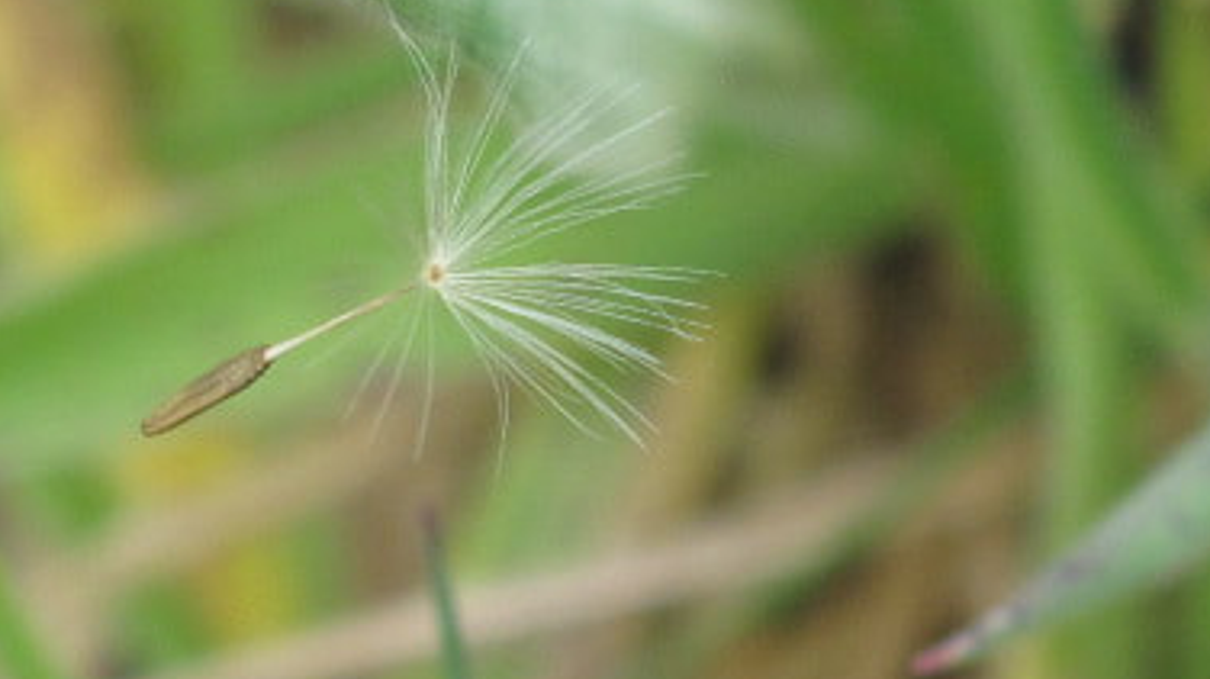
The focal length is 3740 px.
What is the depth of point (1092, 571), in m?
0.090
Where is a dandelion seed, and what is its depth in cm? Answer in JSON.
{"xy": [490, 275], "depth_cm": 8.8}
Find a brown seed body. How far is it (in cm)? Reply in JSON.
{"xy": [210, 390], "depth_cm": 8.4}
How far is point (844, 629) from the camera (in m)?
0.148
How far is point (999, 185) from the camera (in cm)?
13.4
